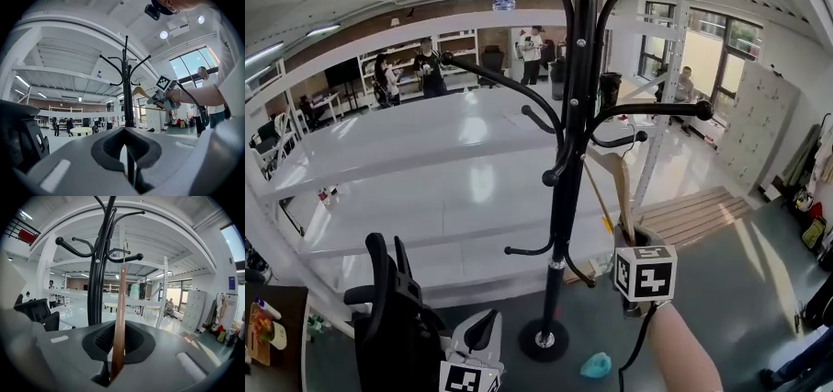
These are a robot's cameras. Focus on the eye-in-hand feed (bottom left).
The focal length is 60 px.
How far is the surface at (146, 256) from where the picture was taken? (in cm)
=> 186.2
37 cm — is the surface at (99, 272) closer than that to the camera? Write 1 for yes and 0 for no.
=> 1
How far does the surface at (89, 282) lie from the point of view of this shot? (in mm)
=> 164
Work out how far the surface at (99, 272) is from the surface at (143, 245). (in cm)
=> 186.9
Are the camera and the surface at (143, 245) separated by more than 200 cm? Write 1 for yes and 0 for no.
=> 0
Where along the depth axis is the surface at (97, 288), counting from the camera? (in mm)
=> 165
